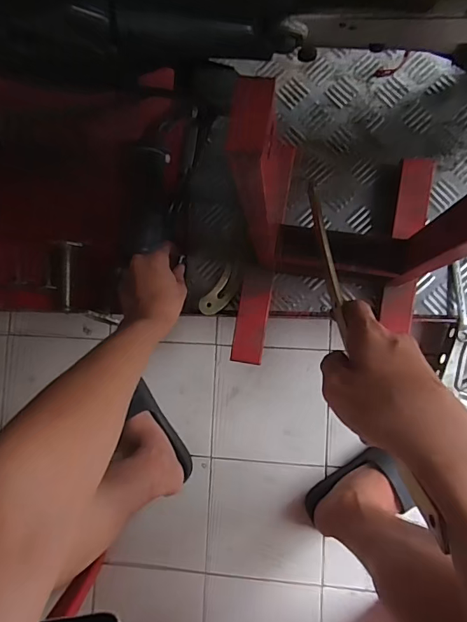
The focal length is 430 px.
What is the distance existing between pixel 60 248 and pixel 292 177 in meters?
0.333

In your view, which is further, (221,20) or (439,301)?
(439,301)

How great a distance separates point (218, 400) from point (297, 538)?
270 millimetres

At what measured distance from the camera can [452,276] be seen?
0.555 meters

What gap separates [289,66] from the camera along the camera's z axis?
0.598 m

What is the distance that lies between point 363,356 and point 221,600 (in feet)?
2.196

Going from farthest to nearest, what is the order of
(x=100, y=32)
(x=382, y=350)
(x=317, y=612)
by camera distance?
(x=317, y=612) > (x=100, y=32) > (x=382, y=350)

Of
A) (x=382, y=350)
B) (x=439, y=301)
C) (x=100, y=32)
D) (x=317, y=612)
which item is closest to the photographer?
(x=382, y=350)

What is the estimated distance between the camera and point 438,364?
69.1 centimetres

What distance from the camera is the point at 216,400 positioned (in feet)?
2.489

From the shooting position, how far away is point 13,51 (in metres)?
0.314

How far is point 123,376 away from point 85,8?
274 millimetres

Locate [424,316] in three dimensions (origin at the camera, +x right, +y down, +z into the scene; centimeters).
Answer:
(24.9, 0.7, 56.1)

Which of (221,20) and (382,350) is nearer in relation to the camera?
(382,350)

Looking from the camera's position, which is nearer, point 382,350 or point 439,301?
point 382,350

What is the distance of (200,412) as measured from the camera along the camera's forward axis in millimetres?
757

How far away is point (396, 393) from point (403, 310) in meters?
0.327

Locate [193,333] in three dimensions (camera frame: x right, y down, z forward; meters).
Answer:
(-0.072, 0.040, 0.761)

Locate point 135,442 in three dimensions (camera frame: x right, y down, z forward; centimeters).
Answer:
(-15.7, 21.3, 68.6)

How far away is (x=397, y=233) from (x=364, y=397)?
35.3cm

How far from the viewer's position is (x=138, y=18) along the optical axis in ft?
1.011

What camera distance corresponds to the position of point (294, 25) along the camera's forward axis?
1.029 ft

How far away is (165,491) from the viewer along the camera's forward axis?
65.1 centimetres
